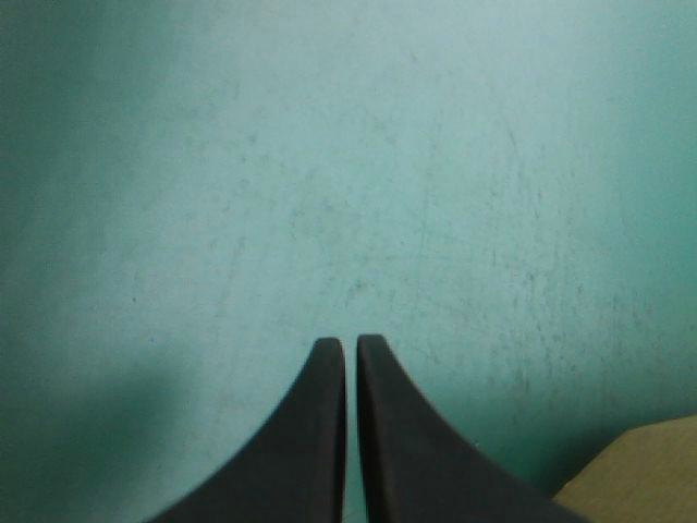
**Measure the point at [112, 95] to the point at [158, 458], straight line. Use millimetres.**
Approx. 145 millimeters.

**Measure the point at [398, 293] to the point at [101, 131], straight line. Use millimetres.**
Approx. 153 millimeters.

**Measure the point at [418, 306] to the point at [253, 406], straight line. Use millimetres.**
Approx. 98 millimeters.

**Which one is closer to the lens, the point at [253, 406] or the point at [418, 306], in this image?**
The point at [253, 406].

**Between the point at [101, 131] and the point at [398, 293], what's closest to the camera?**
The point at [101, 131].

